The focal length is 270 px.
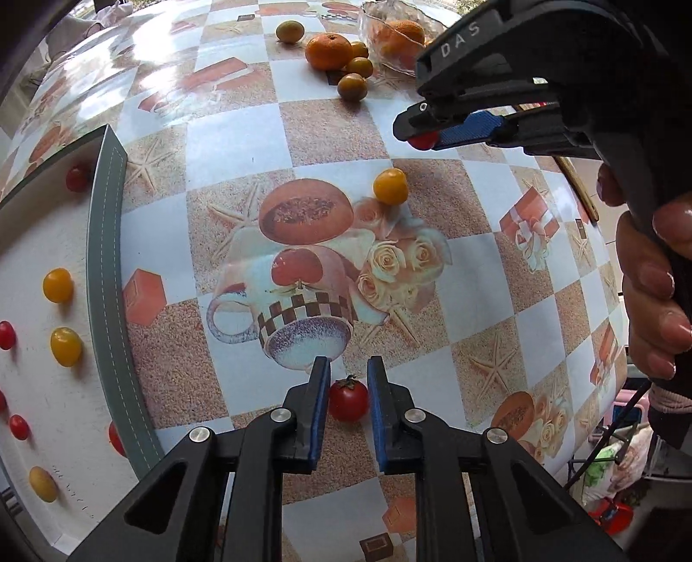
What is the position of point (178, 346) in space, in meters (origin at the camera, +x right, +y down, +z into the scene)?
(-0.088, 0.026, 0.115)

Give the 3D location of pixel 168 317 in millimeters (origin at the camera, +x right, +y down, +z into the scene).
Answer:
(-94, 11, 116)

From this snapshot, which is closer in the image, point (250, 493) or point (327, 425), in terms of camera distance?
point (250, 493)

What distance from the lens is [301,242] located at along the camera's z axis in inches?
5.49

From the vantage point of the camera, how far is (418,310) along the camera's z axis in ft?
0.49

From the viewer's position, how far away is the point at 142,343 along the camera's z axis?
109 mm

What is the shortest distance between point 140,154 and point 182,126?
0.115 ft

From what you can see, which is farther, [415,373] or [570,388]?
[570,388]

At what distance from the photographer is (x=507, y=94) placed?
0.07m

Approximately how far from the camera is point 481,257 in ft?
0.55

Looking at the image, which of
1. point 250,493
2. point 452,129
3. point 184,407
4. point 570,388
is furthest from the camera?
point 570,388

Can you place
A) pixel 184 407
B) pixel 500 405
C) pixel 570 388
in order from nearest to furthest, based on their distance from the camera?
pixel 184 407, pixel 500 405, pixel 570 388

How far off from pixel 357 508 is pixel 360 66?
0.31m

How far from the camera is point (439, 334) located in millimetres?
152

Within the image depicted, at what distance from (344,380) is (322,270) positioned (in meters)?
0.06

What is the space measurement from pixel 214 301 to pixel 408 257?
11.1 centimetres

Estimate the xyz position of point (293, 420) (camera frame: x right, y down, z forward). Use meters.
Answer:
(-0.017, 0.039, 0.076)

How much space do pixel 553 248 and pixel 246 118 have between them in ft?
0.92

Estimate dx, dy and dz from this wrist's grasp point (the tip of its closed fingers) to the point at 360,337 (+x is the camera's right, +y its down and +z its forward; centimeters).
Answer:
(0.6, -1.3, 0.9)

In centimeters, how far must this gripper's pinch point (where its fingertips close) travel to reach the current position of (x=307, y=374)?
2.1

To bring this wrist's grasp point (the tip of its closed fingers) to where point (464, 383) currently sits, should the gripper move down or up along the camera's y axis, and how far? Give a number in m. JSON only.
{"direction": "down", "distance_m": 0.021}

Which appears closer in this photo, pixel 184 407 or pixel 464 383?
pixel 184 407

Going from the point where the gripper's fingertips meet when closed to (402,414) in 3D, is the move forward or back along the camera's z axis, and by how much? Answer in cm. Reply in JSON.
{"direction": "back", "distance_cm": 5.0}

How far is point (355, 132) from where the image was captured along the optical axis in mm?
159

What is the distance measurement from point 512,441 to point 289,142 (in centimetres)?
18.7

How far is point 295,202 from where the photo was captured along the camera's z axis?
0.14 m

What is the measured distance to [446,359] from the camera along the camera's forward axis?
5.94 inches
